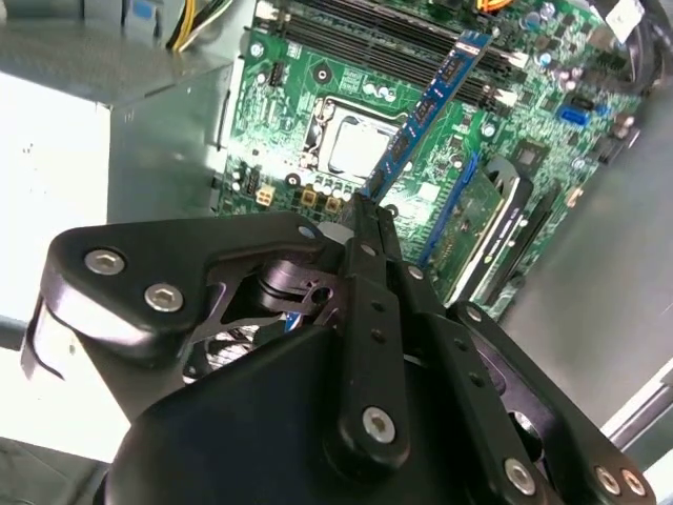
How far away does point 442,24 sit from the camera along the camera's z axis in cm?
24.5

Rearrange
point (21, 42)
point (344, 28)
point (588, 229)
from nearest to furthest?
point (21, 42) → point (344, 28) → point (588, 229)

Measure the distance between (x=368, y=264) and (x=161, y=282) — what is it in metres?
0.06

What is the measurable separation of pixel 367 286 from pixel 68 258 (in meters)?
0.06

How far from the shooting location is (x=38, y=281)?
183mm

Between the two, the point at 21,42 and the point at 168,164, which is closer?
the point at 21,42

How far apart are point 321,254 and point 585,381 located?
202 mm

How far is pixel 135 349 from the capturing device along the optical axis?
0.07 meters

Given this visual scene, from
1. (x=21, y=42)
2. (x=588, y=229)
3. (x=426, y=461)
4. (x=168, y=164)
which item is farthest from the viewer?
(x=588, y=229)

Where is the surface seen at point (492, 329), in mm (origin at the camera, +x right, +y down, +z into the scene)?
(46, 24, 121)

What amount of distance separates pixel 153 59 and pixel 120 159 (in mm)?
89

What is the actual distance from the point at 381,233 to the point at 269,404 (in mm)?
89

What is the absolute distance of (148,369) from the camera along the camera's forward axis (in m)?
0.07

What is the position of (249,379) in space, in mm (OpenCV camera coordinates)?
(-14, 22, 70)

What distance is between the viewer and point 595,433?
0.307ft

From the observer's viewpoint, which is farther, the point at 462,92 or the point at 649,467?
the point at 462,92

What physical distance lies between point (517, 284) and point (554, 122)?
0.411 ft

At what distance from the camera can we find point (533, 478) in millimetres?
68

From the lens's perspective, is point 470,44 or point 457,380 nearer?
point 457,380

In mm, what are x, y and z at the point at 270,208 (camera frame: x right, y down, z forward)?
(-49, -30, 315)

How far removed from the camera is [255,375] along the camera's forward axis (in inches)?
2.82

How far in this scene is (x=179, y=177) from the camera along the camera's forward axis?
9.35 inches

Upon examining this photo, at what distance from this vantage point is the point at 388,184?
0.17 meters
